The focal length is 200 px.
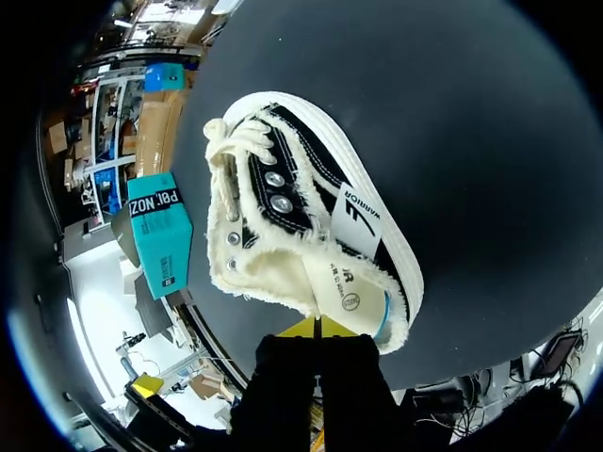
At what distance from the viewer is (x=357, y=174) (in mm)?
134

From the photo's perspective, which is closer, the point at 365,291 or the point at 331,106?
the point at 365,291

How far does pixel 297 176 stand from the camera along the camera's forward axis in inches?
4.25

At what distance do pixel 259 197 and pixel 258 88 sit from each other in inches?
7.86

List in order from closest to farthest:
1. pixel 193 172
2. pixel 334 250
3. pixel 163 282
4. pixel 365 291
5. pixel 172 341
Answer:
pixel 334 250
pixel 365 291
pixel 193 172
pixel 163 282
pixel 172 341

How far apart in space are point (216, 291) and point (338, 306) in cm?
38.2

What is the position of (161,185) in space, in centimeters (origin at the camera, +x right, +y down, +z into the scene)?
(-39.9, -14.1, 39.1)

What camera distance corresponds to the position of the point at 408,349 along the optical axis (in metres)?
0.17

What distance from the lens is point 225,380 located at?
3.293 ft

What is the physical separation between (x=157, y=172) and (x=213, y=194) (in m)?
0.92

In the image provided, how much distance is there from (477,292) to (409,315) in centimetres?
6.8

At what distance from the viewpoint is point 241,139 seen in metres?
0.11

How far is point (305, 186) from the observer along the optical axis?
105mm

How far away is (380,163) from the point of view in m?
0.14

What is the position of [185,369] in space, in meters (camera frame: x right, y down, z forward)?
(-0.981, 0.989, 1.025)

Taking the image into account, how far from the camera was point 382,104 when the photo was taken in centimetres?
12.3

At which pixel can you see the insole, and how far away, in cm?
(340,283), 13.8 cm
